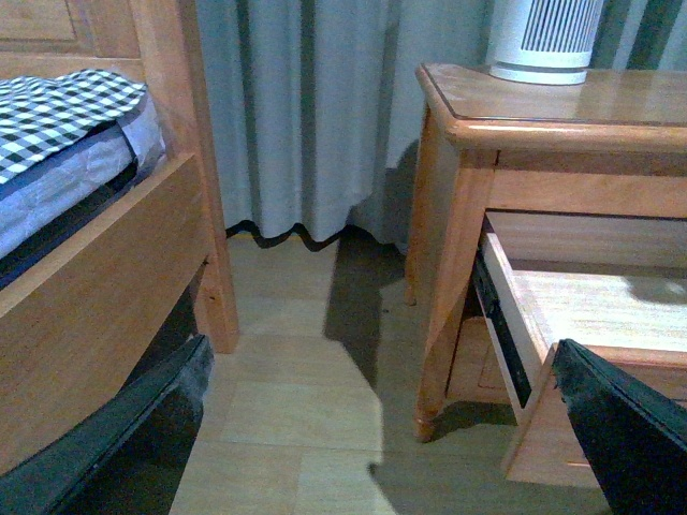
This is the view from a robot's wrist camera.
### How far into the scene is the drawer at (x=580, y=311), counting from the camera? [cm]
Somewhere near 39.8 cm.

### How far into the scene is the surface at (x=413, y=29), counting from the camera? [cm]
Somewhere near 83.7 cm.

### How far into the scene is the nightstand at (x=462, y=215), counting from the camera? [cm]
Somewhere near 44.4 cm.

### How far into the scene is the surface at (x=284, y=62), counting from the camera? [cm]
Somewhere near 91.2 cm.

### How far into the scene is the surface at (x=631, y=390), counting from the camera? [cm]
Somewhere near 7.9 cm.

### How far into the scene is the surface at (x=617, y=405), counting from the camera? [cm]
Somewhere near 8.0 cm.

